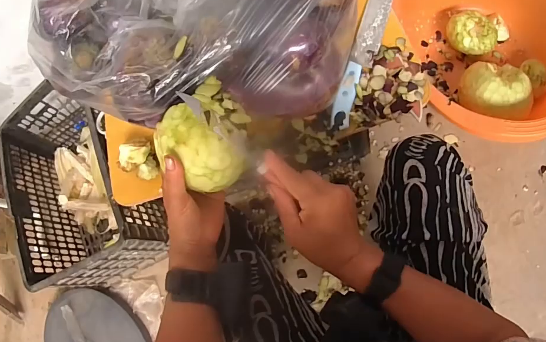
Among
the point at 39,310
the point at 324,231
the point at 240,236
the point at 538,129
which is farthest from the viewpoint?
the point at 39,310

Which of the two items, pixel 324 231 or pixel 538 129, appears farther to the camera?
pixel 538 129

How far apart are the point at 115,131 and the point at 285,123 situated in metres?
0.332

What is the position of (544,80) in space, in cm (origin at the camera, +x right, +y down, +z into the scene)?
(64.0, -19.7, 65.6)

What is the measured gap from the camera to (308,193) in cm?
34.1

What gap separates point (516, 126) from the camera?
561 mm

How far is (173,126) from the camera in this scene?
0.370 m

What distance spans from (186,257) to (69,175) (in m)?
0.763

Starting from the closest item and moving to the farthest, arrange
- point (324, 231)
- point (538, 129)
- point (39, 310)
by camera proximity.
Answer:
point (324, 231) → point (538, 129) → point (39, 310)

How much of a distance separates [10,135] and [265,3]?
84.4cm

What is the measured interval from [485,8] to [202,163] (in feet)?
2.870

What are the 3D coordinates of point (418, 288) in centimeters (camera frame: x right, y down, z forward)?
(14.5, 11.9, 32.9)

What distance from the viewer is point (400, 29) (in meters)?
0.551

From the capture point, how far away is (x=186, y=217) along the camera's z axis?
0.382 m

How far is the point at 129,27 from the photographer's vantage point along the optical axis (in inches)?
15.21

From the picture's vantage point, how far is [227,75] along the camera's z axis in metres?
0.402

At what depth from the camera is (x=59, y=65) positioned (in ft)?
1.302

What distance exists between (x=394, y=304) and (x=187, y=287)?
8.44 inches

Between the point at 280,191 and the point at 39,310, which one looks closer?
the point at 280,191

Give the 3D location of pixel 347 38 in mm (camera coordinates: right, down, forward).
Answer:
(118, -206, 533)

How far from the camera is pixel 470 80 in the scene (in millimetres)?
681

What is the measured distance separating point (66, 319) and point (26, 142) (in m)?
0.506

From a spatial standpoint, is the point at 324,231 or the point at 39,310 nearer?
the point at 324,231
